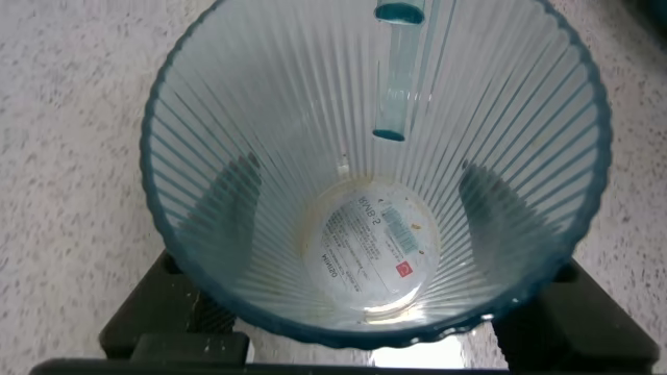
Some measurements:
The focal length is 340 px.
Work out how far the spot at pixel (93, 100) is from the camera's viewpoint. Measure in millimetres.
240
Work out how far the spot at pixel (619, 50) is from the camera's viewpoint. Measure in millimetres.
253
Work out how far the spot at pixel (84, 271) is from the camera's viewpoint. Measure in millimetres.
222
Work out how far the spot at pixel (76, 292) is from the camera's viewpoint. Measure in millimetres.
220
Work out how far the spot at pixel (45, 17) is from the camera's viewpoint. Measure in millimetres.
248
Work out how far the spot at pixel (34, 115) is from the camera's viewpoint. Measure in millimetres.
237
